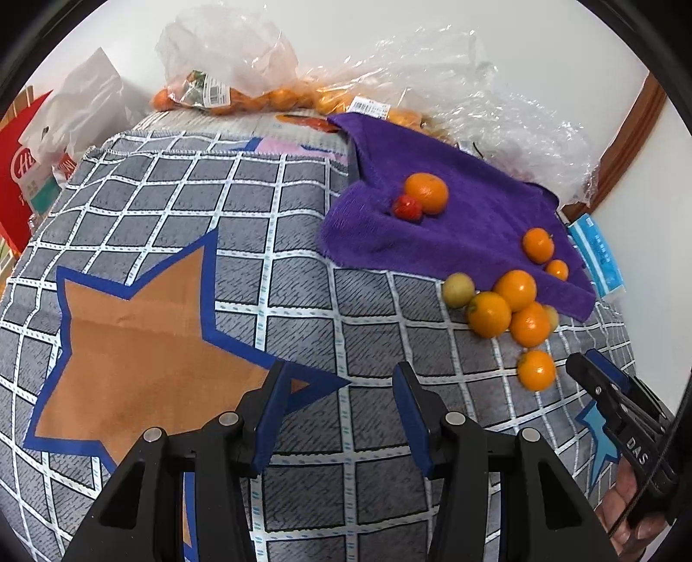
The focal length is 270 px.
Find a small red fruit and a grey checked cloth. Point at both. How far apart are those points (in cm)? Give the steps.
Small red fruit: pixel (407, 207), depth ≈ 19.6 cm
Grey checked cloth: pixel (342, 490), depth ≈ 9.8 cm
Offset across the image ≈ 16.7 cm
Depth offset = 19.6 − 9.8 = 9.8 cm
Distance = √(offset across the image² + depth offset²) = √(16.7² + 9.8²) = 19.4 cm
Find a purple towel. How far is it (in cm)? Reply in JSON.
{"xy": [476, 234], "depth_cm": 23.8}
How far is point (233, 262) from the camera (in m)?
0.149
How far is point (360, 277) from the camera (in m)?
0.169
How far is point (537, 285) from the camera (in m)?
0.194
